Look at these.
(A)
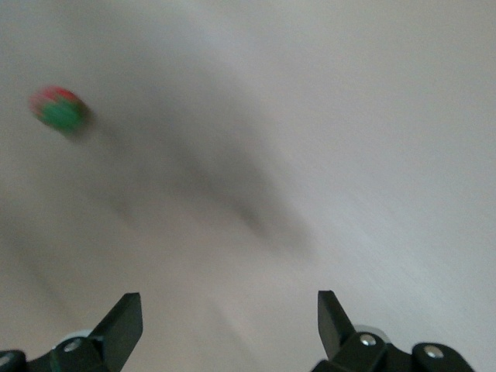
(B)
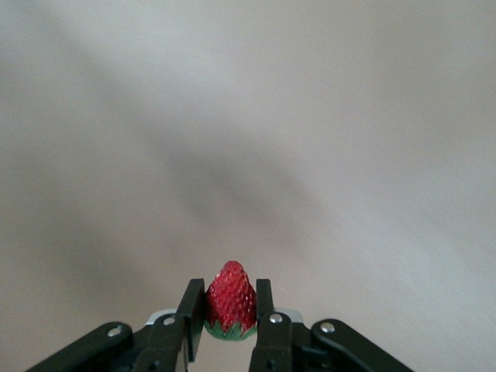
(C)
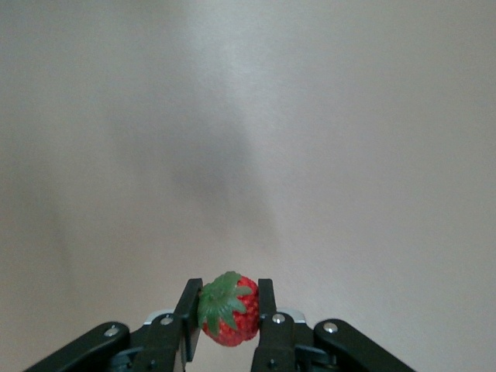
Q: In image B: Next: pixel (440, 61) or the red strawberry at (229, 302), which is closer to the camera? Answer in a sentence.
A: Comparing pixel (440, 61) and the red strawberry at (229, 302), the smaller distance from the camera belongs to the red strawberry at (229, 302).
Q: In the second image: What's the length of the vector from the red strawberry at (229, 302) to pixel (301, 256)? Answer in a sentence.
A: Measured point to point, the red strawberry at (229, 302) and pixel (301, 256) are 15.6 cm apart.
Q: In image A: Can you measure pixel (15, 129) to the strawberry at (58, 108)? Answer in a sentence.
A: The segment joining pixel (15, 129) and the strawberry at (58, 108) has a length of 4.0 cm.
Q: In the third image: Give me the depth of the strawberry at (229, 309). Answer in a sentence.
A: Measured from the camera, the strawberry at (229, 309) is 13.4 cm away.
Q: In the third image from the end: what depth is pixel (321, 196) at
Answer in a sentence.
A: Pixel (321, 196) has a depth from the camera of 21.2 cm.
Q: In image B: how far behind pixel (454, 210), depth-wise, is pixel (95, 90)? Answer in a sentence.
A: Compared with pixel (454, 210), pixel (95, 90) is farther from the lens by 7.4 cm.
